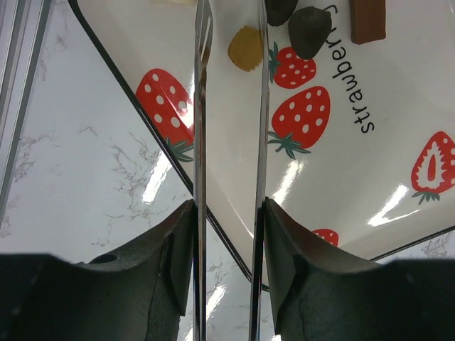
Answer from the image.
forward gap from the jaw tips along the gripper's pointing direction to the tray seen at (360, 163) (cm)	8.6
fingertips to the brown chocolate seen at (367, 12) along approach axis (cm)	13.4
the brown chocolate seen at (367, 12) lateral offset from the gripper axis (cm; positive means right)	+9.9
